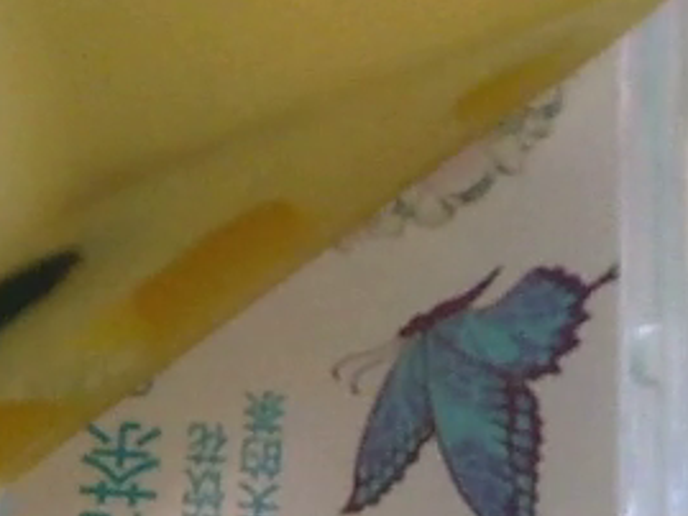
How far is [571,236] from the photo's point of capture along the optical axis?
2.66 inches

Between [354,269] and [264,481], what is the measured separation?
0.015 metres

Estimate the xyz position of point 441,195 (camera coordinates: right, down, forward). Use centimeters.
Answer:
(0.6, -0.4, 6.7)

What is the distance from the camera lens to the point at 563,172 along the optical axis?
68 millimetres

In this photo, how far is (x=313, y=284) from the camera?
0.065 m

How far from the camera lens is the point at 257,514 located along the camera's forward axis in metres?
0.062

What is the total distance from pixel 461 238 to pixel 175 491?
0.025m

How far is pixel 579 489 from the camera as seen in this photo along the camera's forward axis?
6.5 centimetres

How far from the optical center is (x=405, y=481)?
0.063 m

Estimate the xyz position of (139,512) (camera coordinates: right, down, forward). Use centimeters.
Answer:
(-1.3, 1.6, 6.1)

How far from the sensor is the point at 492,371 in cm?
6.5

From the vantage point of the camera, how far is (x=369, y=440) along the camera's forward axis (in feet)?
0.209

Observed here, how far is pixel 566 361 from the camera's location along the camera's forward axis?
0.066m

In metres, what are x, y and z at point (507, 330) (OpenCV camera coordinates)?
(0.011, 0.005, 0.066)
